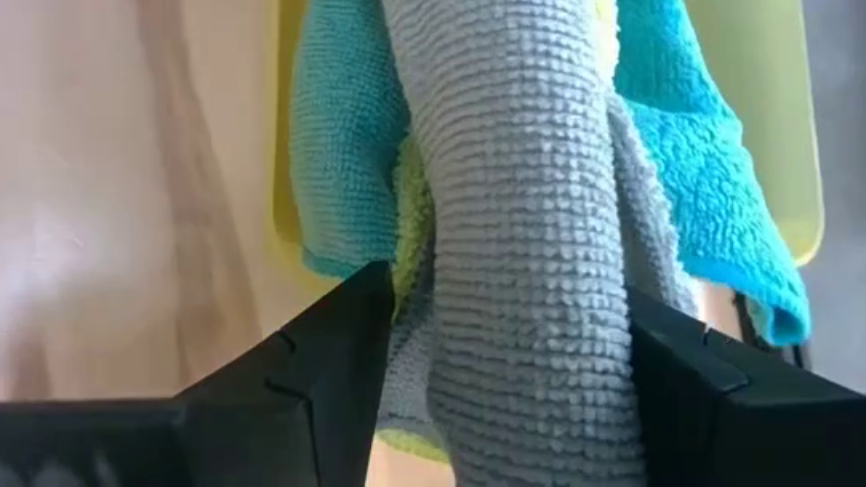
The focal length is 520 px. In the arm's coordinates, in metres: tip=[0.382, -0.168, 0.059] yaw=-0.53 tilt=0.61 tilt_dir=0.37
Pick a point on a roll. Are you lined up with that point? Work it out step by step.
Roll: at (508, 185)
Going straight down, the gripper lands at: (388, 274)
Gap right in the picture ≈ -0.014 m (as if seen from straight overhead; perspective puts the point's pixel right of the landing spot)
Gap up in the picture ≈ 0.016 m
Picture right, in the arm's axes = (cos(yaw), sin(yaw)) = (cos(-0.53), sin(-0.53)) = (0.863, -0.506)
Picture up, in the arm's axes = (-sin(yaw), cos(yaw)) = (0.506, 0.863)
Move = gap right · picture right + gap up · picture up = -0.014 · (0.863, -0.506) + 0.016 · (0.506, 0.863) = (-0.004, 0.021) m
New position = tip + move = (0.382, -0.168) + (-0.004, 0.021) = (0.378, -0.147) m
Length of the move = √((-0.004)² + 0.021²) = 0.021 m
Lined up (within 0.02 m)? 0.021 ≥ 0.02, so no
